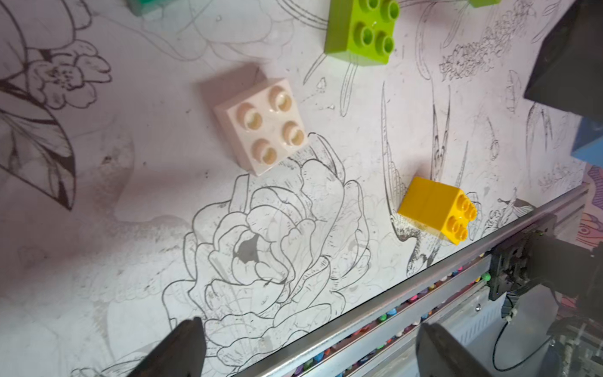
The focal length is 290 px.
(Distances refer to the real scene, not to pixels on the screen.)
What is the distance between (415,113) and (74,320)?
22.4 cm

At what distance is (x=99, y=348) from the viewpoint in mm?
133

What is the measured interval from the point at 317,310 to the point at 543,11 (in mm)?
362

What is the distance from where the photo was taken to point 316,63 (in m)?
0.156

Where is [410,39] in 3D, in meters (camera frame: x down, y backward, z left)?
(-0.096, -0.190, -0.074)

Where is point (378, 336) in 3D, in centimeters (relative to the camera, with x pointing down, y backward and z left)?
(11.9, -25.2, -6.7)

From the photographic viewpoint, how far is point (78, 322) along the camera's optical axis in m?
0.126

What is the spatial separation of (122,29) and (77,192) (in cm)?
6.0

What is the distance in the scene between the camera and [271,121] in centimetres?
12.8

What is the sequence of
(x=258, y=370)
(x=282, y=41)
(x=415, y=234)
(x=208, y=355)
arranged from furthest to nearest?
(x=415, y=234)
(x=258, y=370)
(x=208, y=355)
(x=282, y=41)

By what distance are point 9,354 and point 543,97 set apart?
0.234 meters

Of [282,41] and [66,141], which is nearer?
[66,141]

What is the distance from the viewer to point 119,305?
133 millimetres

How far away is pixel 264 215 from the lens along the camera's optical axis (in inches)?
6.35

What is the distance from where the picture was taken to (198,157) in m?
0.135

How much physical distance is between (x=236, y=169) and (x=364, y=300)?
0.149 metres

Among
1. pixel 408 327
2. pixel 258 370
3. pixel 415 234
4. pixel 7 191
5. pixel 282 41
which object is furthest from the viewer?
pixel 408 327

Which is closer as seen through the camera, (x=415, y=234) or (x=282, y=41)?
(x=282, y=41)

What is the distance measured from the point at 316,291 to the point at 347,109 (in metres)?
0.114

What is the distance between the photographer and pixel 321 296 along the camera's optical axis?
0.202 m

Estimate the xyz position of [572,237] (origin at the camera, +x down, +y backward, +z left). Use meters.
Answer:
(0.093, -0.571, -0.553)

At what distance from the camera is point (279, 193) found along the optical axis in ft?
0.536

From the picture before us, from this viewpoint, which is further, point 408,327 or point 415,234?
point 408,327
